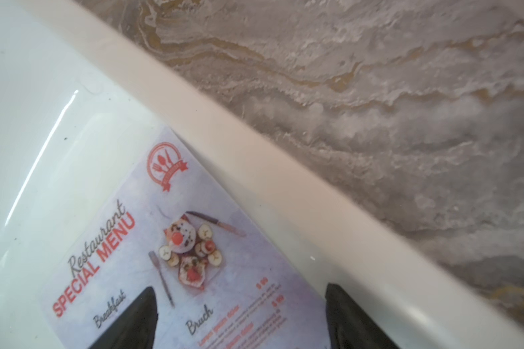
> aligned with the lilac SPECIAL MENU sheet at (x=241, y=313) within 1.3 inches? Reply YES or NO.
YES
